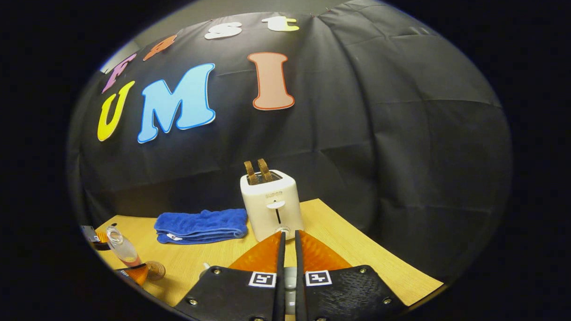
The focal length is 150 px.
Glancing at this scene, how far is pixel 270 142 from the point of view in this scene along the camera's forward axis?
0.534 m

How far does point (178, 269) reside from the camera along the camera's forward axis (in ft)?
0.600

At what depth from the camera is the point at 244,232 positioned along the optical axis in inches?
13.39

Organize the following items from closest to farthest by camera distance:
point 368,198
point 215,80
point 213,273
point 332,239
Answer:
point 213,273 → point 332,239 → point 215,80 → point 368,198

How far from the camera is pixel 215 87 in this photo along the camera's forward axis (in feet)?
1.458

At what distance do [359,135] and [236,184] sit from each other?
1.554 ft

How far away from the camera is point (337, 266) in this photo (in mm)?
65

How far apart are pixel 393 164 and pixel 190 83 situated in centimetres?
74.6

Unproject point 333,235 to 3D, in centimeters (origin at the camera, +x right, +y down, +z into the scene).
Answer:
(11.1, 18.9, 29.8)

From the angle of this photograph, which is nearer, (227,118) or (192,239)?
(192,239)

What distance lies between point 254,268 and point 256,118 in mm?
509

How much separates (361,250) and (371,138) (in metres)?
0.409

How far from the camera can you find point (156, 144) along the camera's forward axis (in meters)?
0.397

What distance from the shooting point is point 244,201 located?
29.5cm

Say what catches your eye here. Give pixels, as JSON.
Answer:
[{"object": "lid", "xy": [290, 276]}]

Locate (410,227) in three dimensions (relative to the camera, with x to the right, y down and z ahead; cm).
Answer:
(39.2, 21.9, 31.4)

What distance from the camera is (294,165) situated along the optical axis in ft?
1.854

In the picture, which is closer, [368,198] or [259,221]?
[259,221]
